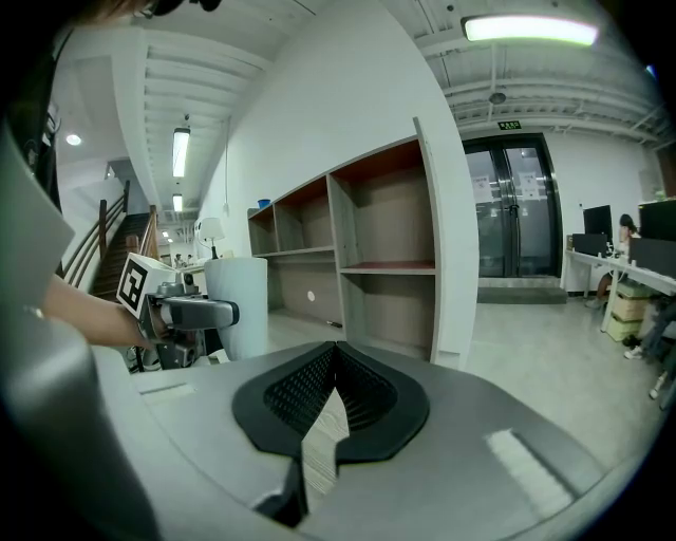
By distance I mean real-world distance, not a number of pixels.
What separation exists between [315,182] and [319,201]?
15.5cm

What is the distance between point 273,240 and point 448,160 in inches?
34.42

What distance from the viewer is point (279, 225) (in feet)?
2.053

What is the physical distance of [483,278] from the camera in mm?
2241

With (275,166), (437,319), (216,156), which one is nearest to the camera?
(437,319)

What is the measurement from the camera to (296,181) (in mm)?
696

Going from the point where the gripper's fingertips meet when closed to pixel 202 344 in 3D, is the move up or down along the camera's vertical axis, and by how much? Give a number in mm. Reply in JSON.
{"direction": "down", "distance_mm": 59}

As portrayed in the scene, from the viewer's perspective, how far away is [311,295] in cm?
75.7

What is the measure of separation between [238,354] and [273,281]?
80.3 cm

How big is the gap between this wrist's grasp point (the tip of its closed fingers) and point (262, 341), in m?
0.119

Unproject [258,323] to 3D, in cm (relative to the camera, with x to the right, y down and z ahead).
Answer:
(-9.6, 6.8, 17.2)

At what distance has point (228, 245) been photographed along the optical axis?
1592mm

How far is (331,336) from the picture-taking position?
0.591 meters

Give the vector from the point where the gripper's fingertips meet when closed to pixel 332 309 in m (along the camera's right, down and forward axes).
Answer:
(-0.023, 0.130, 0.575)

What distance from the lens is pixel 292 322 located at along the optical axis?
28.99 inches

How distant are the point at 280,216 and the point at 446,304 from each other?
67.2 cm

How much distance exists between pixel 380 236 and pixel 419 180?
19.8 cm

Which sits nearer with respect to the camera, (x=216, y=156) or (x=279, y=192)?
(x=279, y=192)

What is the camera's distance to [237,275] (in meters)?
0.154

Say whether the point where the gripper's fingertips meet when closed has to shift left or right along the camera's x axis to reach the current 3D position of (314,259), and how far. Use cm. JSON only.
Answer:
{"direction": "left", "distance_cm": 10.2}

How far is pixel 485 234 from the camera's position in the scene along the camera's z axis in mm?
2125

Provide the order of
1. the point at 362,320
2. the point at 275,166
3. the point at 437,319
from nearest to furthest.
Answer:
the point at 437,319 → the point at 362,320 → the point at 275,166

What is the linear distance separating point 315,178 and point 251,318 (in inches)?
16.92

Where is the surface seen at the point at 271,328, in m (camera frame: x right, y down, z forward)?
(-0.315, 0.287, 0.692)

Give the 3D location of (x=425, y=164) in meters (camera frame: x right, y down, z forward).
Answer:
(0.168, -0.201, 0.258)

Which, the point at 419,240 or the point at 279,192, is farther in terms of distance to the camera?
the point at 279,192
